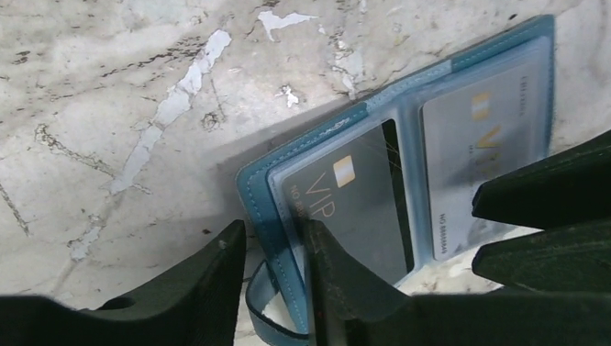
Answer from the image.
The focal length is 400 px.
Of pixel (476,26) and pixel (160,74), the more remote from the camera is pixel (476,26).
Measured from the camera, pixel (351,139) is 15.4 centimeters away.
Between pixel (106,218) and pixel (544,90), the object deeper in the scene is pixel (544,90).
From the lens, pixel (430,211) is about 18.5 centimeters away.
